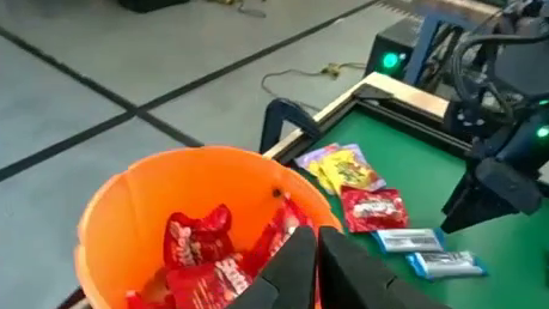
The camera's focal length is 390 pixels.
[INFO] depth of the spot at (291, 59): 294.1 cm
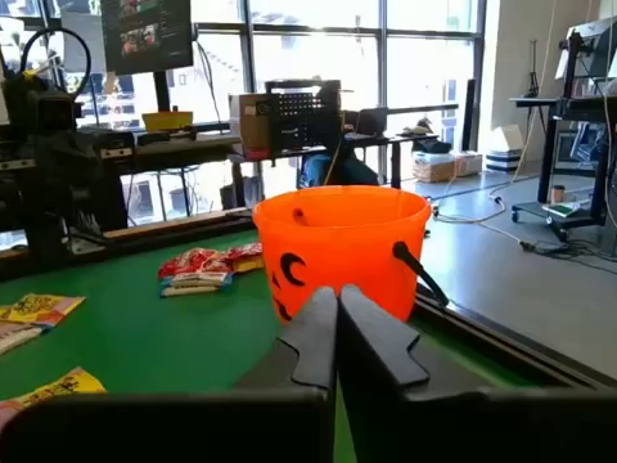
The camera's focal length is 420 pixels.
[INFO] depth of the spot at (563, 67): 296.0 cm
